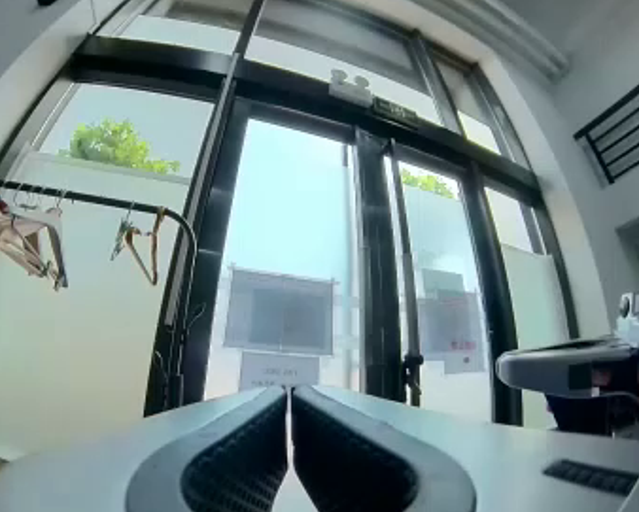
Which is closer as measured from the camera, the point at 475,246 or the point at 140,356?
the point at 140,356

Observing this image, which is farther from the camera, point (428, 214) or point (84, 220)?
point (428, 214)

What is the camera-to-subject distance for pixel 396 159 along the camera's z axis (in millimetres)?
1542

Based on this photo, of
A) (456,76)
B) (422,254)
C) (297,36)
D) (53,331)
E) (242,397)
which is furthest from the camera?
(456,76)

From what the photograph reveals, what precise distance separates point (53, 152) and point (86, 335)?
35.90 inches

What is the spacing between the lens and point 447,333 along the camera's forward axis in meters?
1.33

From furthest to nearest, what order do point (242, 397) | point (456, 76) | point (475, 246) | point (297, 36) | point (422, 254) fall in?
point (456, 76) > point (297, 36) > point (475, 246) > point (422, 254) > point (242, 397)

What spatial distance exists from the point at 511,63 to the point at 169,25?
353.3cm

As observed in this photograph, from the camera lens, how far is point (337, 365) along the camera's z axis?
3.506ft

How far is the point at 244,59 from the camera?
1.37 meters

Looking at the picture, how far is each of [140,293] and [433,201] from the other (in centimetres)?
158.6

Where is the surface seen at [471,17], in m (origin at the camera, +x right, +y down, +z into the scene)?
(1.792, -2.651, 2.497)

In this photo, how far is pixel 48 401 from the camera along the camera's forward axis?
2.047ft

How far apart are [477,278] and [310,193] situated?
1065 mm

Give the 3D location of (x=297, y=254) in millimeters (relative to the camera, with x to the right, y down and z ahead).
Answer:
(-89, -8, 1173)

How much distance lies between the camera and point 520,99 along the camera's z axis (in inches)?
95.87

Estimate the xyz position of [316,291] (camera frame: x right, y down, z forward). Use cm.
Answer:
(-1.0, 14.5, 114.4)

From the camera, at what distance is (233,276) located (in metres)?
1.03

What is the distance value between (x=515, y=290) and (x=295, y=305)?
1.48m

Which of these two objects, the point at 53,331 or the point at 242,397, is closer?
the point at 242,397

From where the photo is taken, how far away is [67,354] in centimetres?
70.0

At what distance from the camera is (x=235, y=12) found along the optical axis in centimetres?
190.0

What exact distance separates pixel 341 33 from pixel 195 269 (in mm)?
2578
